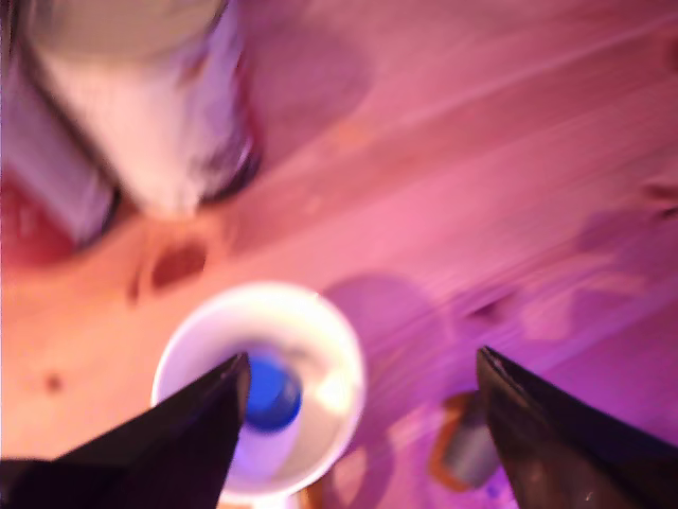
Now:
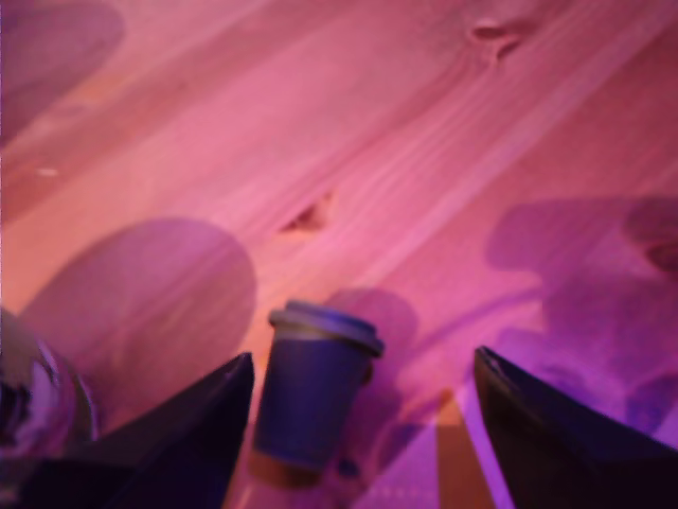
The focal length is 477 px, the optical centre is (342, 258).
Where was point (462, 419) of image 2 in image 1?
hidden
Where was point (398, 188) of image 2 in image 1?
[558, 308]
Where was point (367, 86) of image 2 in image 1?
[552, 209]
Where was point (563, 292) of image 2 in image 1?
[644, 424]
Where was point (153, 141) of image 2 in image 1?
[388, 203]
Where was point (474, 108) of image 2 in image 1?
[626, 260]
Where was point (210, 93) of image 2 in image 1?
[434, 172]
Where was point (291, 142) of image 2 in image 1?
[488, 241]
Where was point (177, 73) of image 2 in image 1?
[410, 143]
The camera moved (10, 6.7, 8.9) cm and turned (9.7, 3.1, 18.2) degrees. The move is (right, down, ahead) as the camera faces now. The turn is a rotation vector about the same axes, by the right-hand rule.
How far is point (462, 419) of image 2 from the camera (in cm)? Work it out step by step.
In image 1: hidden, so can't triangulate
Estimated depth: about 14.4 cm
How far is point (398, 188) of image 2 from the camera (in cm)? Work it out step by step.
In image 1: (558, 308)
Lens distortion: small
With the camera's turn undone = (558, 308) rotated by (-9.7, -3.1, -18.2) degrees = (549, 321)
Disparity in x = 549 - 398 = 151 px
Pixels from centre = 549 - 342 = 207 px
Depth = (focal length * move right - pixels from centre * move ahead) / disparity = (477 * 10 - 207 * 8.9) / 151 = (4770 - 1842.3) / 151 = 2927.7 / 151 = 19.4 cm
